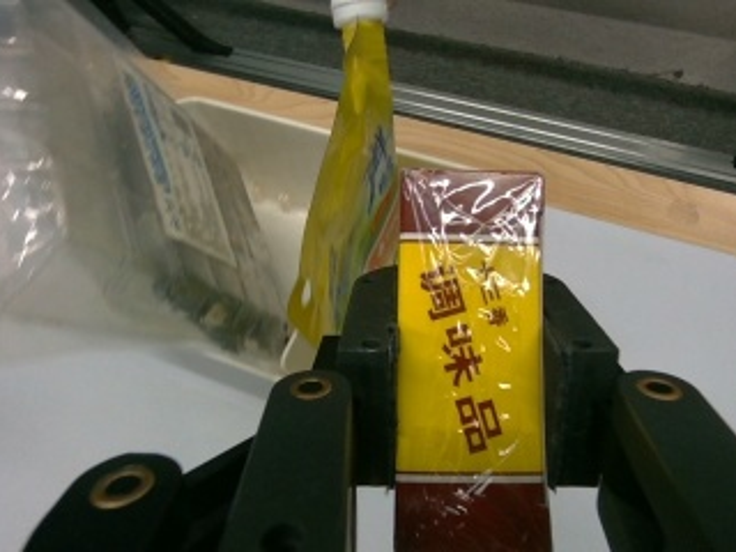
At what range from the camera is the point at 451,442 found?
0.265ft

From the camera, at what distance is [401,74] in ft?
4.32

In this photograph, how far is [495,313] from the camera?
0.08 meters

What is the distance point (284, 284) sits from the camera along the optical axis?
356mm

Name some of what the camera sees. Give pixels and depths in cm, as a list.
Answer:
- seasoning box (472, 369): 8.2 cm

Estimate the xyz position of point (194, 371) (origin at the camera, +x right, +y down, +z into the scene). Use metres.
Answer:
(-0.114, 0.063, 0.341)

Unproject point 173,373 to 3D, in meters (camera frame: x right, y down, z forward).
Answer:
(-0.128, 0.065, 0.343)

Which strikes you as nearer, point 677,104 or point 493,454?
point 493,454

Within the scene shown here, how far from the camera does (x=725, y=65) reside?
46.64 inches

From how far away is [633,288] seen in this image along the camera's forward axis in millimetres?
331

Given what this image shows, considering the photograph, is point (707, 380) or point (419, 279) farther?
point (707, 380)

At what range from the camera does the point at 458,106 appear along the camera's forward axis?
4.068ft

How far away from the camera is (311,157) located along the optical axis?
12.94 inches

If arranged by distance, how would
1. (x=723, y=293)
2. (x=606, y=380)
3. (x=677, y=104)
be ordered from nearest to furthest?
1. (x=606, y=380)
2. (x=723, y=293)
3. (x=677, y=104)

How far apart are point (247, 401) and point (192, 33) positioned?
53.19 inches

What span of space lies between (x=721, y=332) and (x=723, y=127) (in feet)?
3.62

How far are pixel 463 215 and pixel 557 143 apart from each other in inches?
47.17

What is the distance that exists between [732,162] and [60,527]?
1381mm
